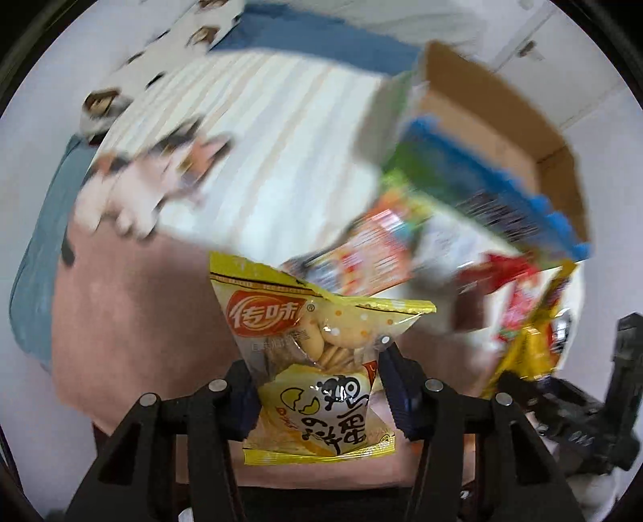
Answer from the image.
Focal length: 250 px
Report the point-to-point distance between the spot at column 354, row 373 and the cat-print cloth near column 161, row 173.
302 millimeters
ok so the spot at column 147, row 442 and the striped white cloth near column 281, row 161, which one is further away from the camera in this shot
the striped white cloth near column 281, row 161
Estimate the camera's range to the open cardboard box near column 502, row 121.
326 millimeters
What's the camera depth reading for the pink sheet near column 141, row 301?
236 millimeters
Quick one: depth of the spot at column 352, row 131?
287 millimeters
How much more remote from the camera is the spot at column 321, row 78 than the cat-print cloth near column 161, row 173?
52 millimeters
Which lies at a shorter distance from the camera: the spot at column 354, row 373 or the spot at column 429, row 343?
the spot at column 354, row 373
